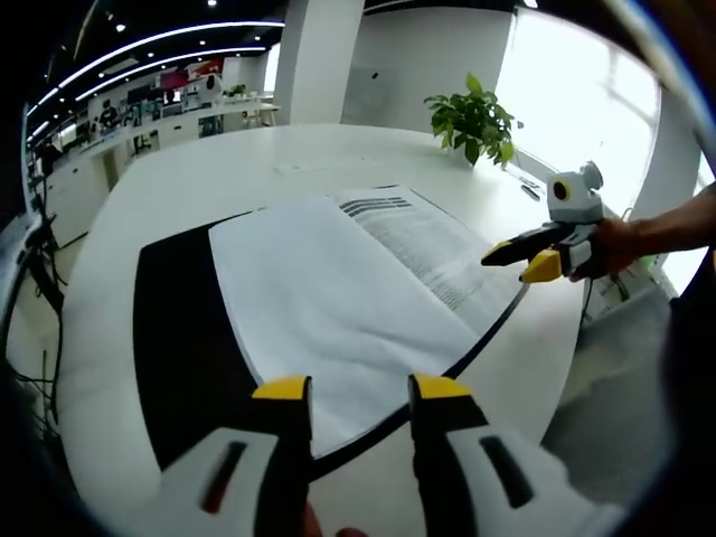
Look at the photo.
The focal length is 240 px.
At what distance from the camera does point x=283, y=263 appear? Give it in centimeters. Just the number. 24.2
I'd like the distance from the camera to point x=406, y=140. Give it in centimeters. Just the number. 95.6
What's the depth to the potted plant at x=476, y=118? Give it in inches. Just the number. 25.9
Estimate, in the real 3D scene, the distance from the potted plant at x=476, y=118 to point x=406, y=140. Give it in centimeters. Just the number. 36.7
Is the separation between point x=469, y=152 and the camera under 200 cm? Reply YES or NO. YES
